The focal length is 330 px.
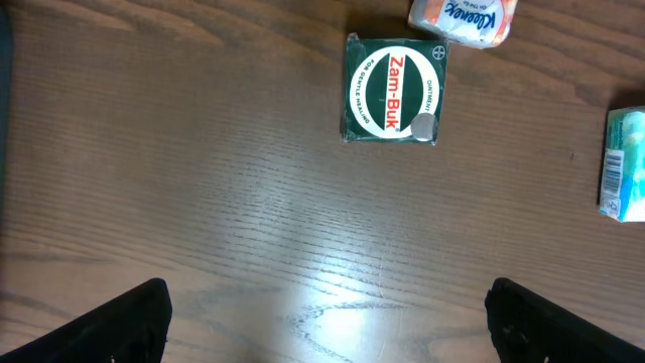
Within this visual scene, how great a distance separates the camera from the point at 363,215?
250mm

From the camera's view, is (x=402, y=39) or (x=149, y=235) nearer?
(x=402, y=39)

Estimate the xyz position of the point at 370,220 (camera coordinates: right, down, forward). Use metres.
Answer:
(0.035, 0.029, 0.251)

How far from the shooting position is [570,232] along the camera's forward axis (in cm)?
24.9

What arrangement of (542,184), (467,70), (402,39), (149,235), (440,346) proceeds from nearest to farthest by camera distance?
(402,39) → (467,70) → (542,184) → (149,235) → (440,346)

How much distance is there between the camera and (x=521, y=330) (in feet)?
0.242

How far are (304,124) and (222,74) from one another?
0.066m

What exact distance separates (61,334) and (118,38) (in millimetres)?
219

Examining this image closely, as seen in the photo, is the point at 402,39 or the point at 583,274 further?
the point at 583,274

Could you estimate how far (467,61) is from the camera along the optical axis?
0.217 meters

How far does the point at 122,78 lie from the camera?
227 mm

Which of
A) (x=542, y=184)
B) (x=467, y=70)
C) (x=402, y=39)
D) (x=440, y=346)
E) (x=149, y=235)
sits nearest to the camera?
(x=402, y=39)

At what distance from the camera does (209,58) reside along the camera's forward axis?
0.728 feet

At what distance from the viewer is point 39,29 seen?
220 millimetres

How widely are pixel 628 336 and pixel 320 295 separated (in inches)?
10.23

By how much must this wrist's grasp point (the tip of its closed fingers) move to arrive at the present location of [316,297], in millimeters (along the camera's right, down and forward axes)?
(-6, 62, 176)

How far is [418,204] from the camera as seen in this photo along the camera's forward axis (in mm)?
246

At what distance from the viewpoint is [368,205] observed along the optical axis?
9.75 inches

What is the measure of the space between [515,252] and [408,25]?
0.618ft

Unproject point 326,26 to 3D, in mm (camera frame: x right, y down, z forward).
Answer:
(1, -102, 214)

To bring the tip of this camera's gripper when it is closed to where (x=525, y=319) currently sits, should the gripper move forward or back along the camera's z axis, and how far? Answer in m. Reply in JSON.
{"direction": "back", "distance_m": 0.023}

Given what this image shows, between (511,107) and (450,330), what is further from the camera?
(450,330)

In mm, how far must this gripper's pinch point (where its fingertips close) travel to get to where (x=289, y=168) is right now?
155

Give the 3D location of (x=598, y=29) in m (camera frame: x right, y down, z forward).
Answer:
(0.177, -0.099, 0.209)

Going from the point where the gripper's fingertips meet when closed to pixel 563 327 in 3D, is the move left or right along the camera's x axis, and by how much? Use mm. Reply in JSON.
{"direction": "right", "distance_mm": 49}

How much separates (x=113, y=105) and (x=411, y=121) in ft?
0.685

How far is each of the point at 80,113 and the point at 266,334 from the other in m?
0.227
